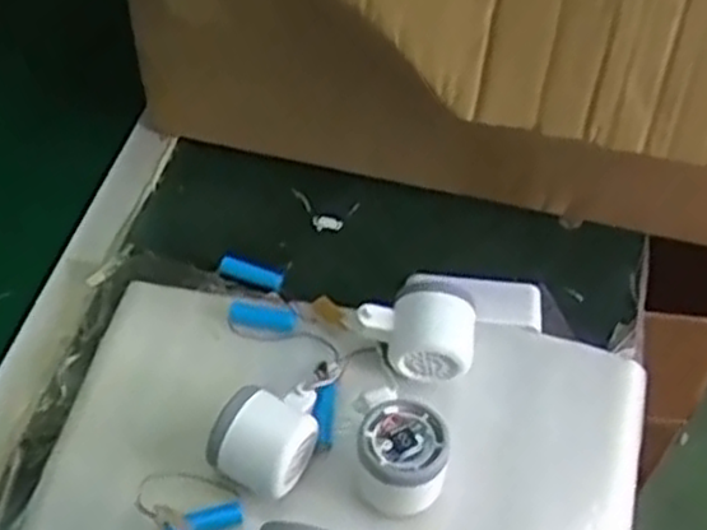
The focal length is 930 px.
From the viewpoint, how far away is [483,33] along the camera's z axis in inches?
22.30

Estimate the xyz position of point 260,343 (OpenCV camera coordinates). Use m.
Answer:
(-0.067, 0.056, 0.665)

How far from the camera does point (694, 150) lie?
575 millimetres

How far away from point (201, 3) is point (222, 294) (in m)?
0.211

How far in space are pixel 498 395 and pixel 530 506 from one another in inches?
3.00

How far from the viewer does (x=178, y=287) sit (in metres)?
0.699

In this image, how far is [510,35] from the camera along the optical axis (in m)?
0.565

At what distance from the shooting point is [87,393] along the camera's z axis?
647 mm

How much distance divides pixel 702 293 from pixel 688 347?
0.088 m

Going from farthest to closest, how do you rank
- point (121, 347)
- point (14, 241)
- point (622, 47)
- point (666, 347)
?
point (666, 347) > point (14, 241) > point (121, 347) > point (622, 47)

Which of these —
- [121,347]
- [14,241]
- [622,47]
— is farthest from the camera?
[14,241]

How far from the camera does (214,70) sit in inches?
27.86

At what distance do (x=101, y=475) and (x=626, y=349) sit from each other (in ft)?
1.221

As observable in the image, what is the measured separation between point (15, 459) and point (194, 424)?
119mm

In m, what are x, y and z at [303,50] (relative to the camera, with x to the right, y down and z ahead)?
(-0.034, -0.149, 0.642)

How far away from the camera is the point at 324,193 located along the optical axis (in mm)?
760

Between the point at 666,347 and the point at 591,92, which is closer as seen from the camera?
the point at 591,92

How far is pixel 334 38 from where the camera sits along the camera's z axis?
61.3 centimetres

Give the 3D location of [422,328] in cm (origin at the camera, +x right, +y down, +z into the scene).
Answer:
(4.7, 4.3, 63.7)

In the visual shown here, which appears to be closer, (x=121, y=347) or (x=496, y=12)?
(x=496, y=12)

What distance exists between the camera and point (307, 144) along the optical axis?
0.758 meters
